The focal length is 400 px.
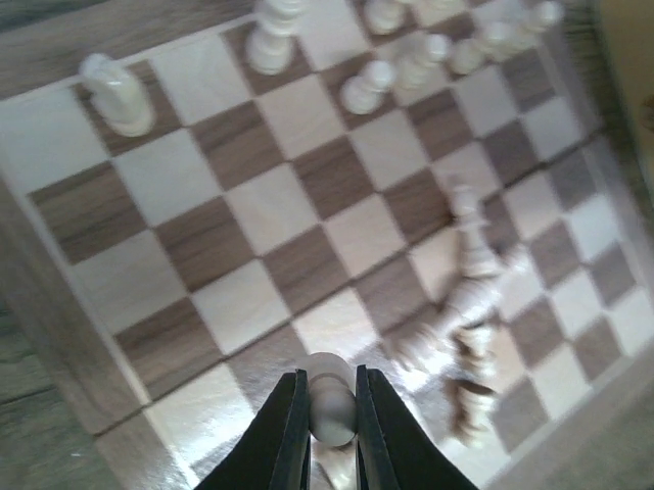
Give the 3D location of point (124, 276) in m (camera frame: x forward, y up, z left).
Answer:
(0.150, -0.010, 0.078)

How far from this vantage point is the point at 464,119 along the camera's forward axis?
197 millimetres

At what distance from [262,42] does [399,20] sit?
0.07m

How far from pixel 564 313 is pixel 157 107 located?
220 millimetres

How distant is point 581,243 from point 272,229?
0.553 ft

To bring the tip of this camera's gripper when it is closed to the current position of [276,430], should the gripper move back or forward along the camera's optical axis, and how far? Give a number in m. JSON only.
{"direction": "back", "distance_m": 0.031}

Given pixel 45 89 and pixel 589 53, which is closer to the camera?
pixel 45 89

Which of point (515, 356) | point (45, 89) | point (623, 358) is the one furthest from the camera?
point (623, 358)

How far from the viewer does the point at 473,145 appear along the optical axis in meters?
0.20

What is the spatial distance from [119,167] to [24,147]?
0.03m

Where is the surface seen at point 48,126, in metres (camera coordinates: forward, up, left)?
(0.145, 0.045, 0.103)

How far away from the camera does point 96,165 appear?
0.15 meters

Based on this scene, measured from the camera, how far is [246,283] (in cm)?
16.3

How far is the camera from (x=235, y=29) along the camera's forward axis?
0.17 meters

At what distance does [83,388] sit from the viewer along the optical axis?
144mm

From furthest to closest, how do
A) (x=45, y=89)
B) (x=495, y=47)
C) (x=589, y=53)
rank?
1. (x=589, y=53)
2. (x=495, y=47)
3. (x=45, y=89)

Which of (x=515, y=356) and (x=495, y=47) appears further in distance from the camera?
(x=515, y=356)

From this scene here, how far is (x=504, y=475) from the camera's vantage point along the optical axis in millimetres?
198

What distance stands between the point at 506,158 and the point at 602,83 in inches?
4.82

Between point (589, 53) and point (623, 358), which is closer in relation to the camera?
point (623, 358)

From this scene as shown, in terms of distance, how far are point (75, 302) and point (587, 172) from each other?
254 millimetres

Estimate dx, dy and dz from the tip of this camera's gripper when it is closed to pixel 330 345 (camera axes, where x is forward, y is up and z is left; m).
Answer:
(0.077, -0.007, 0.001)

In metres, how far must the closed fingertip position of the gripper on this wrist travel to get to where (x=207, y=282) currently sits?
0.08

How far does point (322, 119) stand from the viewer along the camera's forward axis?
176 millimetres

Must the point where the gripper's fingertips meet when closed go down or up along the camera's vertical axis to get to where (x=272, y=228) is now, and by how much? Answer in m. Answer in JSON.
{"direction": "up", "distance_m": 0.043}

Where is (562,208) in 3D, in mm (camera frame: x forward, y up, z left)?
(213, 21, -124)

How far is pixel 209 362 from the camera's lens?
158 mm
